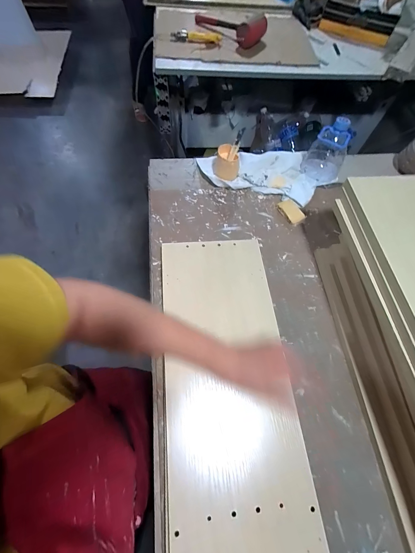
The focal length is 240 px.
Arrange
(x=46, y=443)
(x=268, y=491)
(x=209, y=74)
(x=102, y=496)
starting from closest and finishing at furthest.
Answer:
(x=46, y=443)
(x=102, y=496)
(x=268, y=491)
(x=209, y=74)

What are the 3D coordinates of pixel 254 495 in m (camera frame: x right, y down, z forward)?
(0.064, 0.297, 0.326)

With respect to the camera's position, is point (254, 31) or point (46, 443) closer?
point (46, 443)

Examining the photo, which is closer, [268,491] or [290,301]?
[268,491]

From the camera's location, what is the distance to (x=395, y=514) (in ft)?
1.14

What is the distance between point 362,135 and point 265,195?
149.2 cm

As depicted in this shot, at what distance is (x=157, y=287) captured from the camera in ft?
1.56

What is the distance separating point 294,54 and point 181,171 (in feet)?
2.90

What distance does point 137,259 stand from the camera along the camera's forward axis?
4.872 ft

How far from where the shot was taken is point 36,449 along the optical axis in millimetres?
165

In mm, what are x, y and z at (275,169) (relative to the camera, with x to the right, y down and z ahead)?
(175, -277, 623)

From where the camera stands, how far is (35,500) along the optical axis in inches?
5.92

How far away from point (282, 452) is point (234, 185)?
543 millimetres

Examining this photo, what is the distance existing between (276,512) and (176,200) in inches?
22.85

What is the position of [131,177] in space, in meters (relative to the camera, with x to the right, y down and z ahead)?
(-0.645, -0.846, 2.047)

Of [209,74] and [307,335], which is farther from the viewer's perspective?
[209,74]

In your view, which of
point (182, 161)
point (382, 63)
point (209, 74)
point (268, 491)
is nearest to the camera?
point (268, 491)

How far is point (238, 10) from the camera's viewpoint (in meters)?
1.14

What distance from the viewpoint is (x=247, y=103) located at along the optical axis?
1.34 metres

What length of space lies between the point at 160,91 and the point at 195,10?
0.53 metres

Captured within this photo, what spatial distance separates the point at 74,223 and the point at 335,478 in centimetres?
225.4

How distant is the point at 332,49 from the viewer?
1.06 m

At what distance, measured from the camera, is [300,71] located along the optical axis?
967mm
